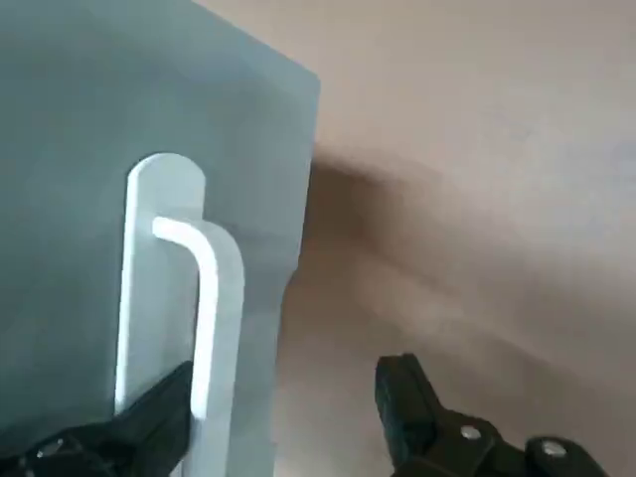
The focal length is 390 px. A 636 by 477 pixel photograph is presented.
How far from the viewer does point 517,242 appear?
29.4 cm

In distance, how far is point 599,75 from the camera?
0.261 m

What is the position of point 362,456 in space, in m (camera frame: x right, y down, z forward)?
(0.041, 0.212, 0.379)

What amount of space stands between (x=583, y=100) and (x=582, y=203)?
0.234 feet

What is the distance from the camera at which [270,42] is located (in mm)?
407

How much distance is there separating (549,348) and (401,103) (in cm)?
23.0

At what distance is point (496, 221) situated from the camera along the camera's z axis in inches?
11.84

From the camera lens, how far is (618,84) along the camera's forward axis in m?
0.256

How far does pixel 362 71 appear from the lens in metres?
0.354

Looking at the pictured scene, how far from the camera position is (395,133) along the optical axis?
0.340m

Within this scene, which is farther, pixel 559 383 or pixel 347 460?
pixel 347 460

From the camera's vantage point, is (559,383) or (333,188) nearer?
(559,383)

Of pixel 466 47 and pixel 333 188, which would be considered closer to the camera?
pixel 466 47

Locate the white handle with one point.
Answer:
(204, 299)

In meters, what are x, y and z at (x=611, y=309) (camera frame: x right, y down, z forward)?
(0.202, 0.047, 0.265)

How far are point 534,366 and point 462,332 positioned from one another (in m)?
0.057

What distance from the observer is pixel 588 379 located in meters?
0.275
